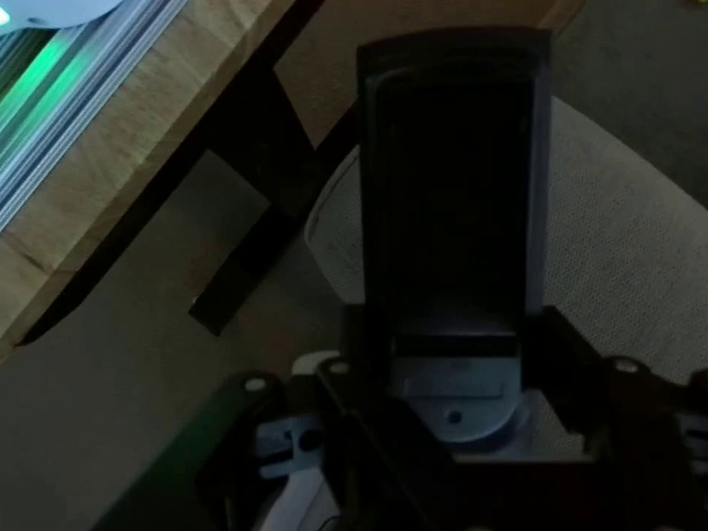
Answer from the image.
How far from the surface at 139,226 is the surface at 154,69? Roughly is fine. 15 cm
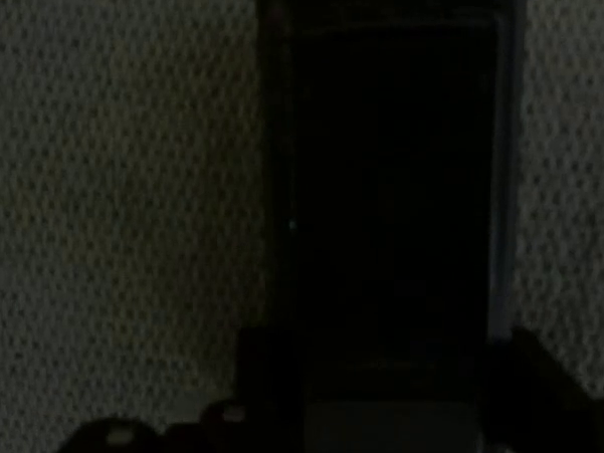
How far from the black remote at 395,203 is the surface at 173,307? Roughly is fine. 6 cm
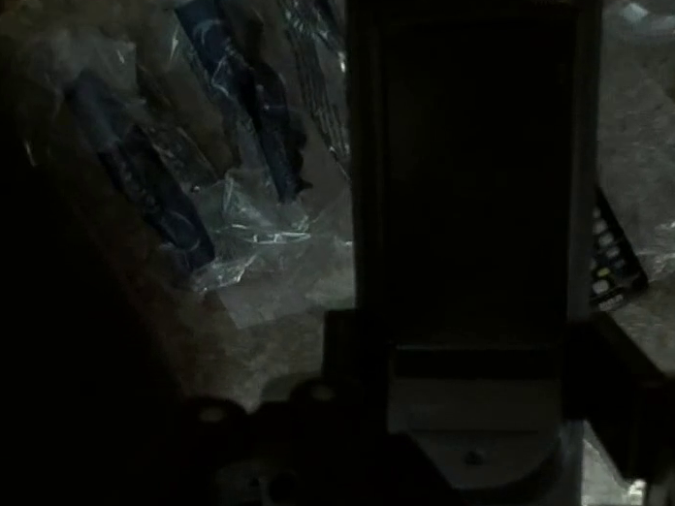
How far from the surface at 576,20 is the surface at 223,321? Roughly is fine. 35 cm
